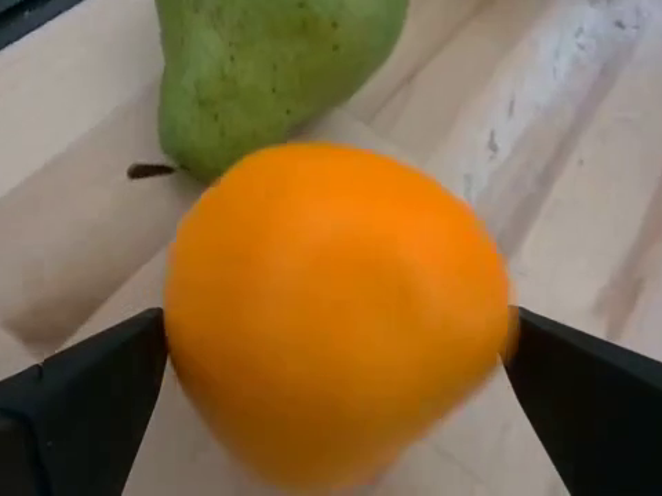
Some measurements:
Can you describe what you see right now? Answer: I see a bright orange fruit between my two dark gripper fingers, with a green pear beside it above a pale wooden surface.
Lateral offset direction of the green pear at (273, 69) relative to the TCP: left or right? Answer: Left.
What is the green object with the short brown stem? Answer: A pear
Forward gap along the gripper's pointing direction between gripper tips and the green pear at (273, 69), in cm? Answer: 3.3 cm.
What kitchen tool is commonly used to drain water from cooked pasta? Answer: A colander
